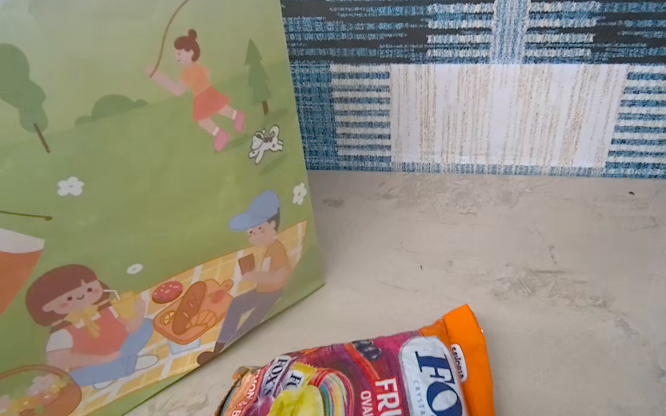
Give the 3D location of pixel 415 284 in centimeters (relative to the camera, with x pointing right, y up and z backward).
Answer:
(6.6, -5.6, -30.9)

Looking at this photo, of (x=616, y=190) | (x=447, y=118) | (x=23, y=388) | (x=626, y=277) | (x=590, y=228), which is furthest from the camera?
(x=447, y=118)

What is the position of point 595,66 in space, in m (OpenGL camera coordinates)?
(0.280, 0.141, -0.397)

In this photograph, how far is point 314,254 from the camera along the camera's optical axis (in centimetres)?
30.1

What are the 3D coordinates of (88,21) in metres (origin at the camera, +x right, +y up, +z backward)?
(-0.093, 0.068, -0.176)

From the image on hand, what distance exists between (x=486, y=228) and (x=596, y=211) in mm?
115

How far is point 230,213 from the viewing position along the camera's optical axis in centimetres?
24.4

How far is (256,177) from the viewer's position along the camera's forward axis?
9.69 inches

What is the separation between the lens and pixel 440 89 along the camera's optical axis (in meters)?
0.452

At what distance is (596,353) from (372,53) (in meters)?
0.354

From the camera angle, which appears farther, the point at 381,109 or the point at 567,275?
the point at 381,109

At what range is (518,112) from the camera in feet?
1.440

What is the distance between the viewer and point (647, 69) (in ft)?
1.259

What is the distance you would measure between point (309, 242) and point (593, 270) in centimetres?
22.5

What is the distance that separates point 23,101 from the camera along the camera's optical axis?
0.173 m

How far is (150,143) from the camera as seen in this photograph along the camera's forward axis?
0.671ft

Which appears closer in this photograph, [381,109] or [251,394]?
[251,394]

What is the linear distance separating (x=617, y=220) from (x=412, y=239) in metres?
0.195

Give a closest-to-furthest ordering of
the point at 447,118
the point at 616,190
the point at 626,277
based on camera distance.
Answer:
the point at 626,277 < the point at 616,190 < the point at 447,118

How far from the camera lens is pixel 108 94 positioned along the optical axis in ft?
0.616

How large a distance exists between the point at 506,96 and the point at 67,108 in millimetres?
403

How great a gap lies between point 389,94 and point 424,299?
0.847 ft

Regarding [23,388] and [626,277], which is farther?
[626,277]
